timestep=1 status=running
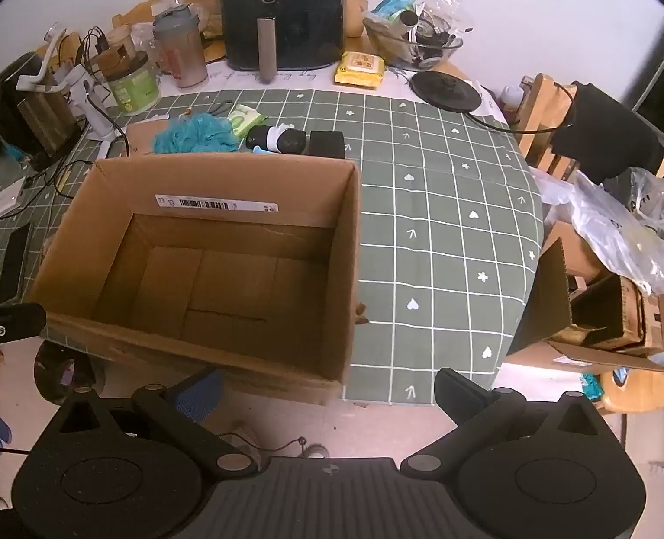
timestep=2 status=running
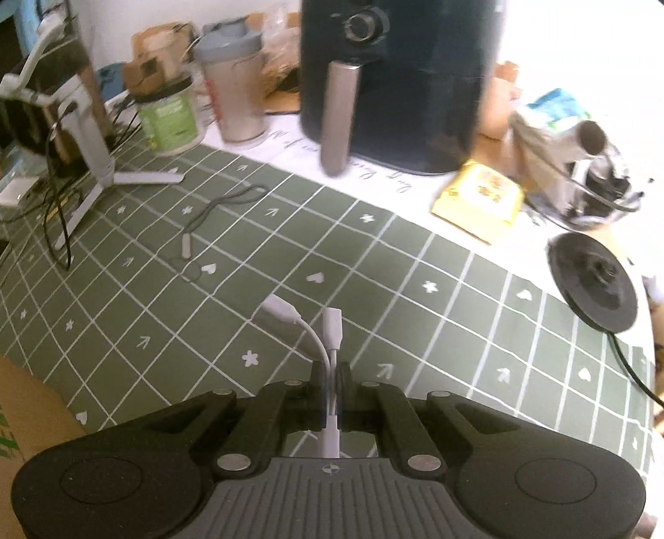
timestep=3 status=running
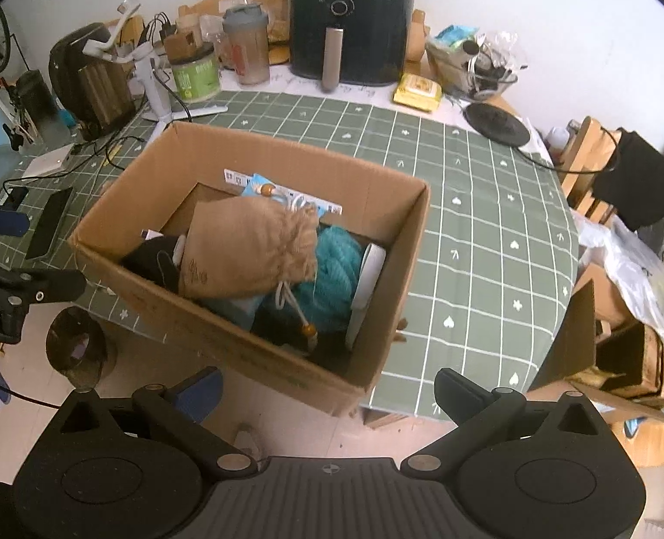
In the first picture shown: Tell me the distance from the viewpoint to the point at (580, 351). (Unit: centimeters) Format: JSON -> {"result_cm": 45}
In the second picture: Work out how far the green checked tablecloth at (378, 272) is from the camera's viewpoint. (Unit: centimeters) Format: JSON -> {"result_cm": 31}
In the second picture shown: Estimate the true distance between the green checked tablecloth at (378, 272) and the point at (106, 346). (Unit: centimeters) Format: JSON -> {"result_cm": 28}
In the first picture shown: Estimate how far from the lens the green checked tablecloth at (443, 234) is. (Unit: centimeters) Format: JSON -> {"result_cm": 42}
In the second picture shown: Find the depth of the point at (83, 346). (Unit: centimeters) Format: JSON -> {"result_cm": 25}
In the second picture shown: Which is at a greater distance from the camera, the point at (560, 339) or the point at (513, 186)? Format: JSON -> {"result": "point at (513, 186)"}
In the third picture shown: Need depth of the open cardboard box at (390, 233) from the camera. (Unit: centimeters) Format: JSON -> {"result_cm": 29}
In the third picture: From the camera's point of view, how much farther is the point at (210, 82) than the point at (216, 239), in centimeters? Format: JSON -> {"result_cm": 31}
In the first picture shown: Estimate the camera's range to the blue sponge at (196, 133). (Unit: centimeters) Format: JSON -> {"result_cm": 37}
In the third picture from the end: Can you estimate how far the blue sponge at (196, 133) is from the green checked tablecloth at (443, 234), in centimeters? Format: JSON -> {"result_cm": 35}
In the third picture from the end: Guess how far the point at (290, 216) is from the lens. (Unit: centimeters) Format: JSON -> {"result_cm": 30}
